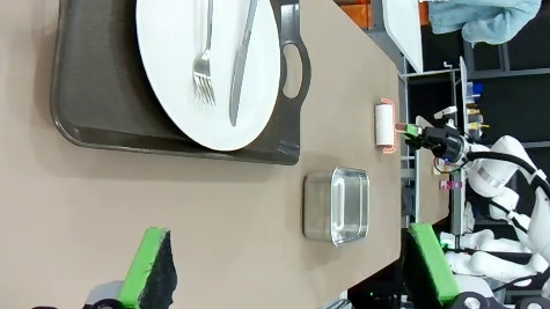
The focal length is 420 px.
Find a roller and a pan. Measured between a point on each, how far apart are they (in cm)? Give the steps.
Roller: pixel (386, 126), depth ≈ 105.4 cm
Pan: pixel (334, 204), depth ≈ 63.2 cm
Offset in the image plane ≈ 21.6 cm
Depth offset = 105.4 − 63.2 = 42.2 cm
Distance = √(offset in the image plane² + depth offset²) = √(21.6² + 42.2²) = 47.4 cm
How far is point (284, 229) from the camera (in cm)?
60.6
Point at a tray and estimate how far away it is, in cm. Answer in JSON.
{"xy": [89, 9], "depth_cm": 33.1}
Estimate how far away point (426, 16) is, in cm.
209.1
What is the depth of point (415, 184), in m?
2.090
